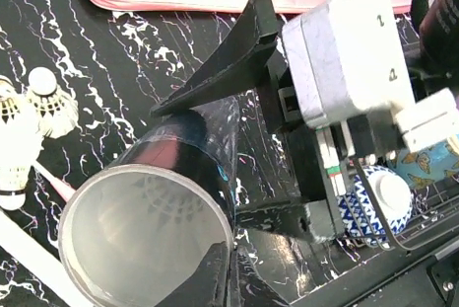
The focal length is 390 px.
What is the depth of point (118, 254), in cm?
15.7
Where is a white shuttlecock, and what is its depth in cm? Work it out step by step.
Pixel: (57, 108)
Edge pixels: (35, 108), (67, 93)
Span in pixels = √((67 − 35)² + (108 − 93)²) = 35 px
True span ≈ 4.0 cm
Depth = focal length × true span ÷ span in pixels = 390 × 4.0 ÷ 35 = 44.6 cm
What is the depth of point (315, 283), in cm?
51.5
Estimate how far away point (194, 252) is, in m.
0.15
